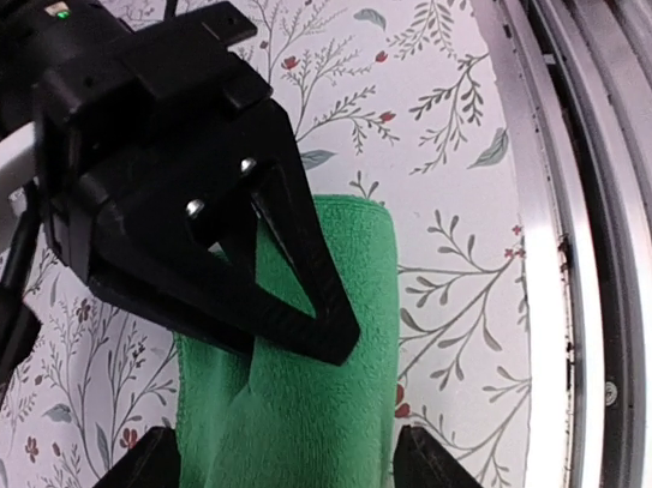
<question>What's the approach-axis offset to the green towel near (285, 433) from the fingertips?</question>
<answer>Around 12 millimeters.</answer>
